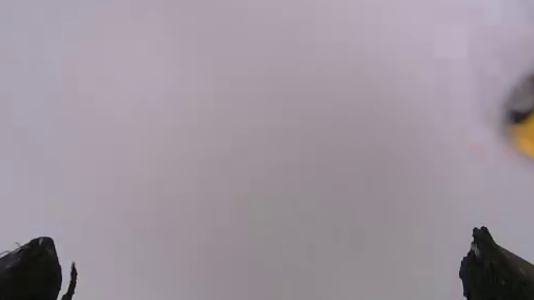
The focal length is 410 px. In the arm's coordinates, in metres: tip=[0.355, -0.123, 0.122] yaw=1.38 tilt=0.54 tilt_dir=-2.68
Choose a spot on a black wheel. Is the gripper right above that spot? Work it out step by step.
Black wheel: pixel (528, 95)
Where the gripper would land: (349, 163)
Offset right in the image ~ 0.090 m
Offset up in the image ~ 0.039 m
Image right, in the arm's axes = (cos(yaw), sin(yaw)) = (cos(1.38), sin(1.38)) = (0.190, 0.982)
Image up, in the arm's axes = (-sin(yaw), cos(yaw)) = (-0.982, 0.190)
Move = offset right * image right + offset up * image up = 0.090 * (0.190, 0.982) + 0.039 * (-0.982, 0.190) = (-0.021, 0.096) m
Goal = tip + move = (0.355, -0.123) + (-0.021, 0.096) = (0.334, -0.027) m
Distance to move = sqrt((-0.021)**2 + 0.096**2) = 0.098 m
Lined up (within 0.02 m)? 0.098 >= 0.02, so no
